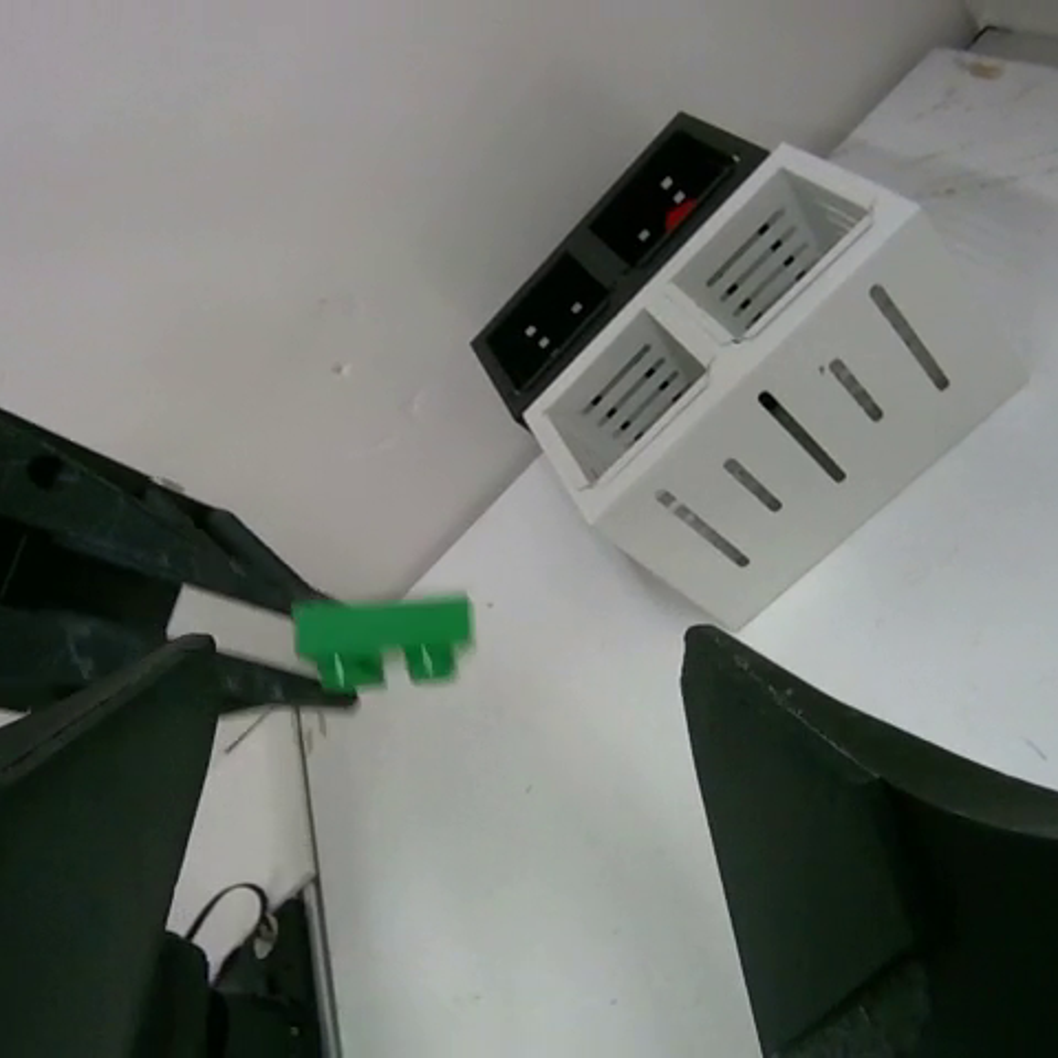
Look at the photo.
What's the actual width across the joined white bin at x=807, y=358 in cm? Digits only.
18.5

